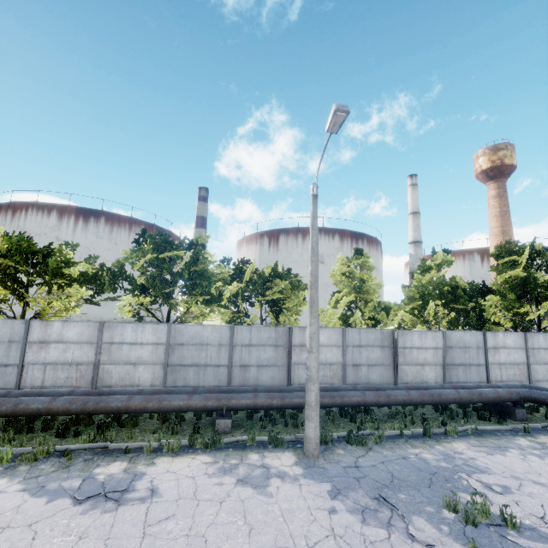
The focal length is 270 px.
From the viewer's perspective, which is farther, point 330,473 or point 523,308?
point 523,308

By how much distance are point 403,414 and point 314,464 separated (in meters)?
5.50

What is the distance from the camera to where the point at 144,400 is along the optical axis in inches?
377

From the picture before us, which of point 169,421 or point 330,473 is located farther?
point 169,421

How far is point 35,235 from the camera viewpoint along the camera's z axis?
6838 cm

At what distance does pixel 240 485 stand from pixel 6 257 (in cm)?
1763

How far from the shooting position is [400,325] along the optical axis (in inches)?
765

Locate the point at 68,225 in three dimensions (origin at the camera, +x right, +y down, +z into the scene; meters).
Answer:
(-52.58, -12.40, 70.25)

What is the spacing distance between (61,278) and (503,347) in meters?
26.9

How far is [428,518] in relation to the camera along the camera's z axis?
5941 mm

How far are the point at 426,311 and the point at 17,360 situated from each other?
880 inches

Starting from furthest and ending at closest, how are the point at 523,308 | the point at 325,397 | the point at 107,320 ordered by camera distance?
the point at 107,320 → the point at 523,308 → the point at 325,397

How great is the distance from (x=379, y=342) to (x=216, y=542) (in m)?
11.7

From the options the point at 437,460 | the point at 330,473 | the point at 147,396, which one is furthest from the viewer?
the point at 147,396

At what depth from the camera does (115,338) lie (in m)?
12.3

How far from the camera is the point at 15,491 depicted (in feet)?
21.2

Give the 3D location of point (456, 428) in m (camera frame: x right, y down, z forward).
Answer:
(6.95, 5.88, 10.42)

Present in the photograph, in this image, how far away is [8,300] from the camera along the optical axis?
16641mm

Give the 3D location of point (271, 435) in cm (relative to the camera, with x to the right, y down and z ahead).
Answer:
(-10, 537, 912)

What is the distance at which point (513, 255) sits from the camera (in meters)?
20.0

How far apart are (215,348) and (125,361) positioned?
13.0 ft

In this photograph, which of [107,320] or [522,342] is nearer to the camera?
[522,342]

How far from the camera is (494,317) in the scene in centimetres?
2098
